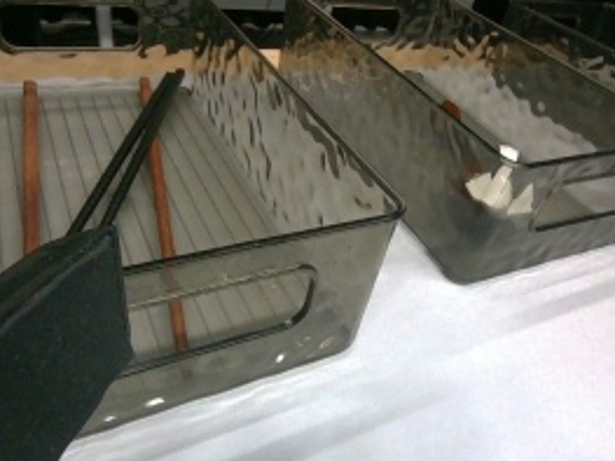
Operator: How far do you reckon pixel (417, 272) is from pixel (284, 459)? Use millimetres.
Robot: 126 millimetres.
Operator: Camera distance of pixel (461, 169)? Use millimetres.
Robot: 245 millimetres.
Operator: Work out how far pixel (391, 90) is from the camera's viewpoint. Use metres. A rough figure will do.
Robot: 0.28 metres.
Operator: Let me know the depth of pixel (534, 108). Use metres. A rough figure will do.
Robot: 0.38 metres.
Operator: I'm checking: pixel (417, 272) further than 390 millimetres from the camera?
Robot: Nope.
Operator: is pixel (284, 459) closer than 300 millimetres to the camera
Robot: Yep.
